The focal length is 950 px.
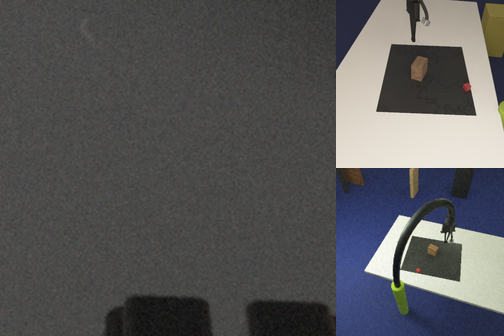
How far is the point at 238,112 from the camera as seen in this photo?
20.2 cm

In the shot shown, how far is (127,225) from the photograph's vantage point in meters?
0.214

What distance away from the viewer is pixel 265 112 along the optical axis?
0.662ft

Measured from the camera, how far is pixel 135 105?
0.656 feet

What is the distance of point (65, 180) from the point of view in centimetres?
20.8
